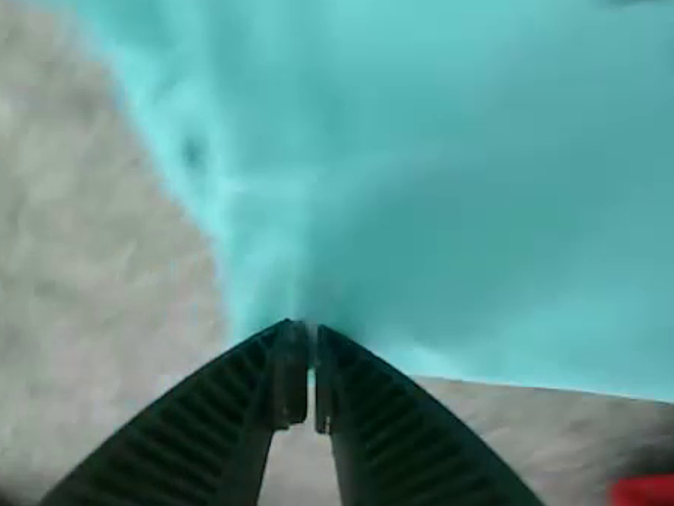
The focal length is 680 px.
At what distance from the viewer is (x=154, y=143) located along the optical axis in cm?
14.0

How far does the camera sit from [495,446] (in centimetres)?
20.3

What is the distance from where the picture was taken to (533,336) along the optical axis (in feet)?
0.505

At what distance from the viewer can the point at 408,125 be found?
12.4cm

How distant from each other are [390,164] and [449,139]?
0.48 inches

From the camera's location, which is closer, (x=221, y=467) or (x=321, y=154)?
(x=221, y=467)

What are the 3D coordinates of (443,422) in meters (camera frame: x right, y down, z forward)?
(0.016, 0.026, 0.103)

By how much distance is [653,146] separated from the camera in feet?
0.405

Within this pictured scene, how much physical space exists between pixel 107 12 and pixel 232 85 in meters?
0.025

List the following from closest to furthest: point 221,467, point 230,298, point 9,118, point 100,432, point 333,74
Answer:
point 221,467 < point 333,74 < point 9,118 < point 230,298 < point 100,432

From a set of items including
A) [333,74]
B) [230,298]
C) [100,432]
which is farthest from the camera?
[100,432]

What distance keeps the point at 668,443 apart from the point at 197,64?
0.539 feet

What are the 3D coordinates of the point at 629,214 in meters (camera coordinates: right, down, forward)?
(0.058, -0.008, 0.133)

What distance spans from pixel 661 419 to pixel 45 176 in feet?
0.553

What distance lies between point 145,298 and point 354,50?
0.092m

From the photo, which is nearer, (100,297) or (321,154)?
(321,154)

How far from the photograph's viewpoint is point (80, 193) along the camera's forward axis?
15.3 cm

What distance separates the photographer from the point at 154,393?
0.204m

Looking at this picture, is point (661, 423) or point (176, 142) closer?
point (176, 142)

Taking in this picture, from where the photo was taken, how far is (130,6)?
0.119 meters

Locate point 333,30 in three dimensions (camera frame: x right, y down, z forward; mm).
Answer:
(-1, -38, 114)

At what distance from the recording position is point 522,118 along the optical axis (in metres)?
0.121

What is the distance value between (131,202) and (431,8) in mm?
81
